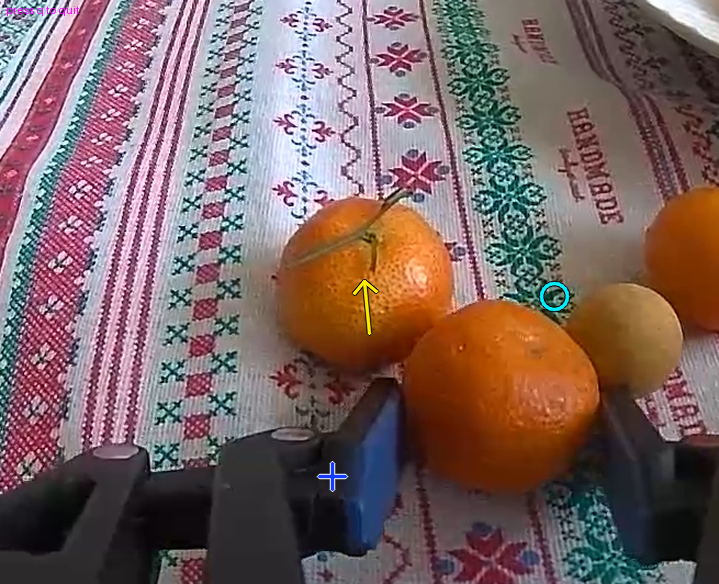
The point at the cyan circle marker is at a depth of 7.7 in.
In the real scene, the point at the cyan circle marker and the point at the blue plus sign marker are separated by 4.0 in, point to point.
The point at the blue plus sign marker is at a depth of 4.3 in.
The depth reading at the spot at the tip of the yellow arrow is 6.6 in.
